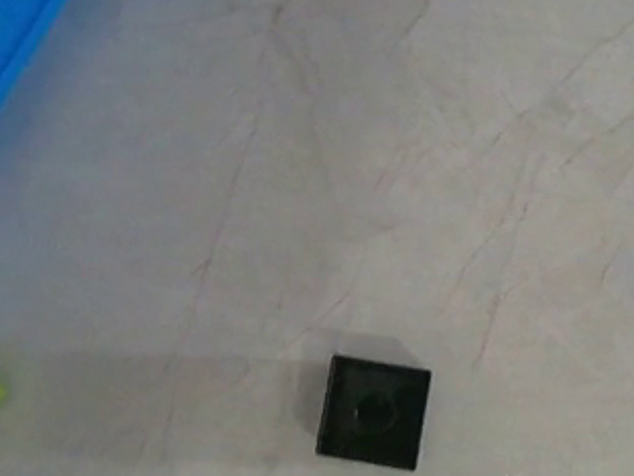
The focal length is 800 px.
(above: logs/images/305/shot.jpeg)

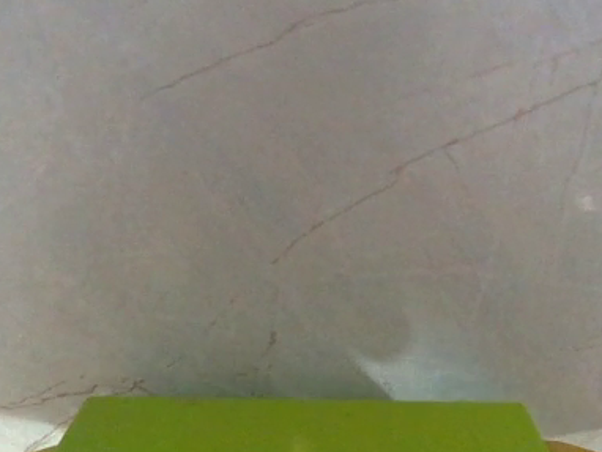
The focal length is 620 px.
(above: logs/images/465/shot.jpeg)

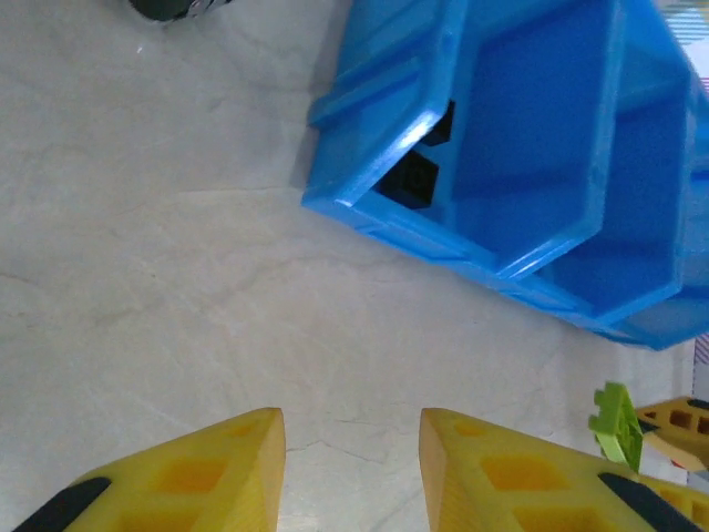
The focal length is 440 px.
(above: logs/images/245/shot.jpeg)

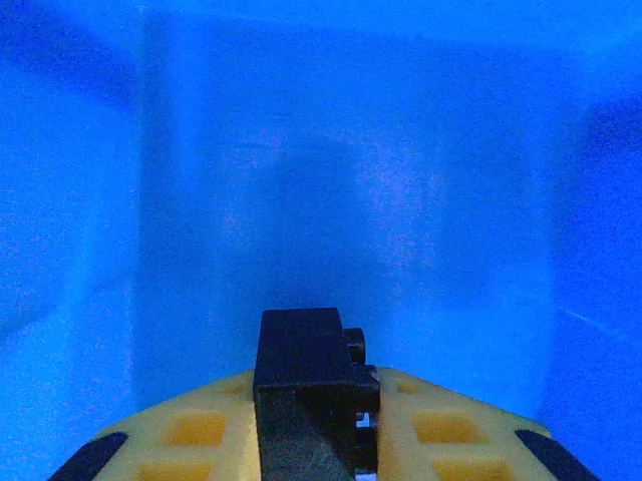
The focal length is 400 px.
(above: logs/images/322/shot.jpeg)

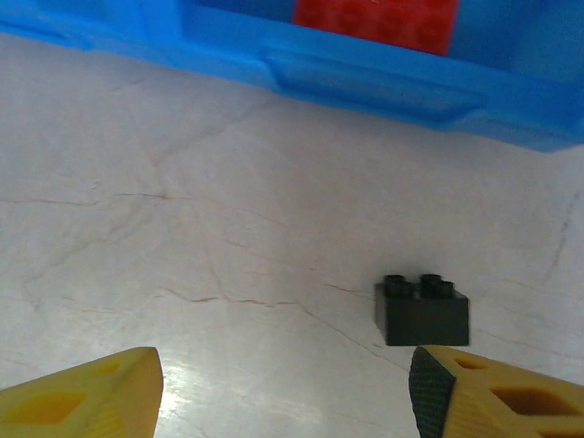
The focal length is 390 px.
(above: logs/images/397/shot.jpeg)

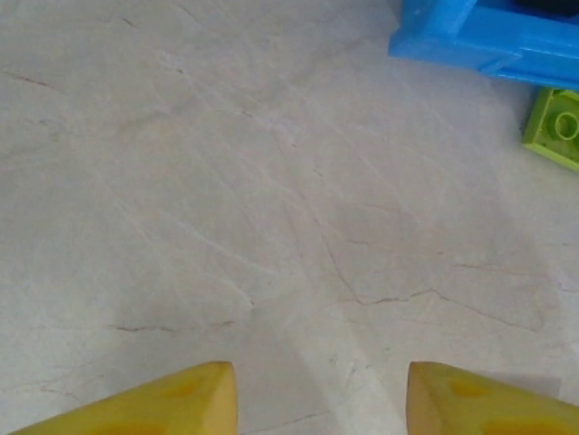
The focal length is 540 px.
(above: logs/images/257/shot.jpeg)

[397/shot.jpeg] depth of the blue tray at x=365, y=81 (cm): 13.2
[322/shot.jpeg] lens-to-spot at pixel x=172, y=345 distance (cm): 11.5
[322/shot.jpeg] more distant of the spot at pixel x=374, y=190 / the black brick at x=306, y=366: spot at pixel x=374, y=190
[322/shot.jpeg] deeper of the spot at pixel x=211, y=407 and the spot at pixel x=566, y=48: spot at pixel x=566, y=48
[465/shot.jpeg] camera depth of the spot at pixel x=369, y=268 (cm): 9.2
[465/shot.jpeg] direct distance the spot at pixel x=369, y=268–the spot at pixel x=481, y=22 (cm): 3.7
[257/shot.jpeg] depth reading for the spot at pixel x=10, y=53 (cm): 20.6
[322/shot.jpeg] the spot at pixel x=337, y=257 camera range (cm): 11.5
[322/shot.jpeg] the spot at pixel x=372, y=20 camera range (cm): 10.4
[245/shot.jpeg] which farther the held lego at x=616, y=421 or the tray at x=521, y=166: tray
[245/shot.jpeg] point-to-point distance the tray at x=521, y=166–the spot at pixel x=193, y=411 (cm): 26.4
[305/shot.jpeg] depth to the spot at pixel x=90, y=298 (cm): 28.6
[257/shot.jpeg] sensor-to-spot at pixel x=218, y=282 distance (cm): 22.6
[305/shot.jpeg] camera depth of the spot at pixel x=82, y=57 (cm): 30.4
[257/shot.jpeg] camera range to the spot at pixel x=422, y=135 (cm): 23.9
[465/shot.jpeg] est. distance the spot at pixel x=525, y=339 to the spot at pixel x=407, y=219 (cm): 2.7
